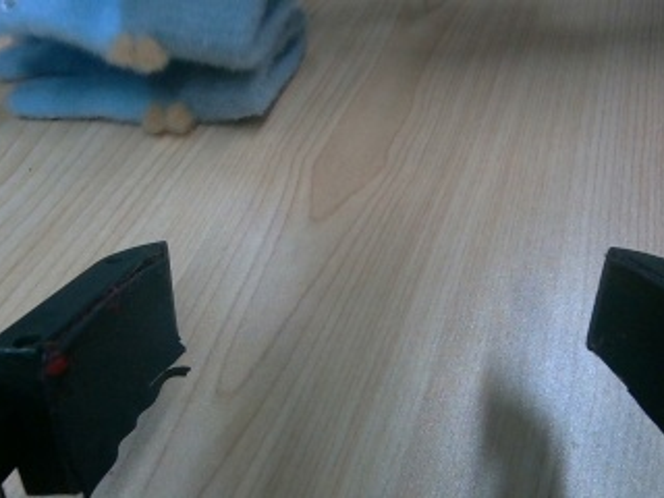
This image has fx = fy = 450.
1. What distance separates the point at (413,90) from the camera in cm?
17.7
2. Give me the range from the camera to the point at (154,154). Measure in cm.
16.2
3. Along the viewing direction, how far away is the point at (287,65) in cm?
17.5
4. camera to the point at (662,370) distance pls
Measure in cm.
7.3
5. Which one is closer up, the point at (426,187) or the point at (625,447)?
point at (625,447)
